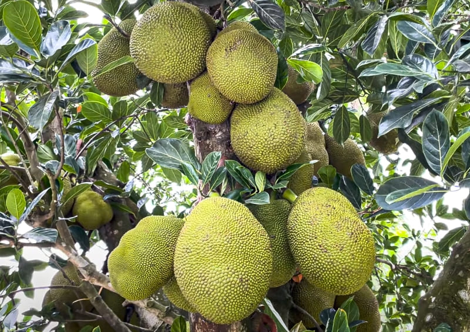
(1) Do you know how wide the jackfruit @ (222, 260) is? In meters, please. Just the number.
Solution: 0.25
(2) How far is the jackfruit @ (222, 260) from me, looking through this camera? In meters, please. Just the number.
Solution: 1.38
(3) What is the length of the green leaf @ (435, 140) at its widest or tallest, whichever is longer? In meters, please. Just the number.
Solution: 0.15
(4) Verify: width of the green leaf @ (435, 140) > 0.15 meters? Write 1 for yes and 0 for no.
Solution: 0
(5) depth from camera for the green leaf @ (435, 140)
In meters, please. Just the number.
Solution: 1.35
